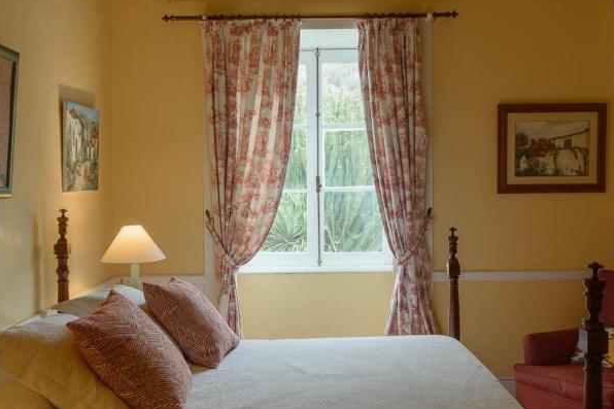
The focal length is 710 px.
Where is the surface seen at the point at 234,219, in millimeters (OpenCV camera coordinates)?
(-539, 116, 5235)

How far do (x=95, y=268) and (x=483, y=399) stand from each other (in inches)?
117

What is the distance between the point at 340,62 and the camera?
562 cm

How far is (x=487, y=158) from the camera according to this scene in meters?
5.43

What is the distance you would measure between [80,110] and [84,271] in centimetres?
105

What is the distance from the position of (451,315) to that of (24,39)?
308 centimetres

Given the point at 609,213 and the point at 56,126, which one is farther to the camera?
the point at 609,213

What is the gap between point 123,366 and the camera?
102 inches

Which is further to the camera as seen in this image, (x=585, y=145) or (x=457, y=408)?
(x=585, y=145)

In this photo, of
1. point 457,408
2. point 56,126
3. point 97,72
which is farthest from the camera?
point 97,72

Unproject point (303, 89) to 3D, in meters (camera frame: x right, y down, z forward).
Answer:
(-0.03, -0.90, 5.59)

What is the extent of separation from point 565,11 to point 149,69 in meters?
3.16

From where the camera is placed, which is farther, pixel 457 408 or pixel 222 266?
pixel 222 266

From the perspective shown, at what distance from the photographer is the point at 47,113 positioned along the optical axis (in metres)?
3.98

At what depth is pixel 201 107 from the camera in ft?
17.6

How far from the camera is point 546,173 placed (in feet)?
17.8

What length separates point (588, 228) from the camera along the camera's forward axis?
5492 millimetres

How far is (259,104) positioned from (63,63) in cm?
150

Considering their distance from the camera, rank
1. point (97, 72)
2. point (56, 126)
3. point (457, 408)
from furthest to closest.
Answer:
point (97, 72), point (56, 126), point (457, 408)

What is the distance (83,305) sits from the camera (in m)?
3.37

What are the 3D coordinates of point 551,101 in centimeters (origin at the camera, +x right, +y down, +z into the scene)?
(185, -78, 545)

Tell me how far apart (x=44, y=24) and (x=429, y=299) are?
3.25 meters

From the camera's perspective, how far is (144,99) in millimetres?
5351
